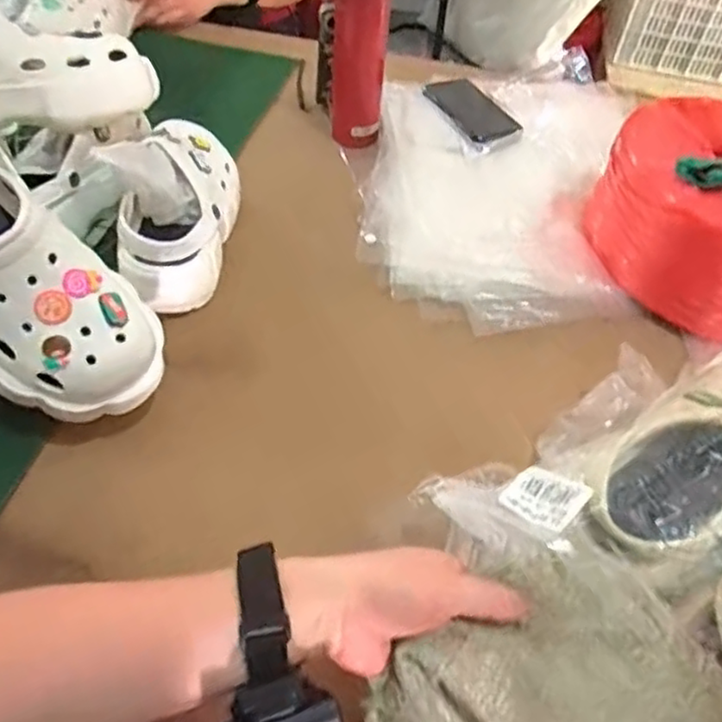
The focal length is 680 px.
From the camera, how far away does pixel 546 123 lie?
0.864m

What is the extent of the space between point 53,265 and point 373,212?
0.370 metres

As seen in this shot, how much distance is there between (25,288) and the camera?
499 millimetres

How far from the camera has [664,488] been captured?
468 millimetres

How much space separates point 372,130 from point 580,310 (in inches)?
14.18

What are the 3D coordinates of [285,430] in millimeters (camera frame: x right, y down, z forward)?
(-78, 71, 714)

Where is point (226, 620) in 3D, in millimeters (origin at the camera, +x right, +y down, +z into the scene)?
(-72, 139, 375)

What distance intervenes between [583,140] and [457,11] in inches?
63.05

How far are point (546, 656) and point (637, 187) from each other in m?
0.532

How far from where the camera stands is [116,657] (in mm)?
349

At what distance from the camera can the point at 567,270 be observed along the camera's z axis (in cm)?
72.4

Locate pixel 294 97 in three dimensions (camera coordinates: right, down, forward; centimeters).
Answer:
(-9.1, -36.5, 93.0)

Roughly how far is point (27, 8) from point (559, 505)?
856mm

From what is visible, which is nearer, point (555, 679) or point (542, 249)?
point (555, 679)

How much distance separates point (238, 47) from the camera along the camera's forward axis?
1.017 metres

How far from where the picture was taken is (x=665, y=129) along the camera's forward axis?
0.725 metres

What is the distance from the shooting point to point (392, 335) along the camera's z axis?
28.01 inches

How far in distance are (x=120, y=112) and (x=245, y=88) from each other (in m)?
0.268

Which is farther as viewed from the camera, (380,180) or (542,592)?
(380,180)

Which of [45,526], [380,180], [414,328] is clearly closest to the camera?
[45,526]

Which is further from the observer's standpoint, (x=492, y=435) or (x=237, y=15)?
(x=237, y=15)

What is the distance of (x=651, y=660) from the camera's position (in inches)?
14.19

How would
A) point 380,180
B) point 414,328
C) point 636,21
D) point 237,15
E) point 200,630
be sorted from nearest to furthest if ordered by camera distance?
point 200,630
point 414,328
point 380,180
point 237,15
point 636,21
